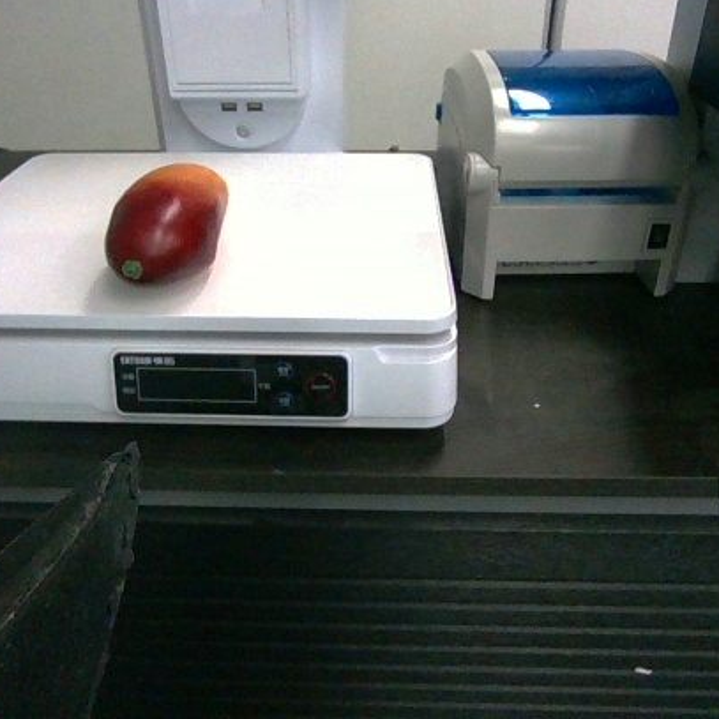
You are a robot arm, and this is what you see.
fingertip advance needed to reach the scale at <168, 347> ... 254mm
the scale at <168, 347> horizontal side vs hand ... left
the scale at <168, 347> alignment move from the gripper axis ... 116mm to the left; 145mm down
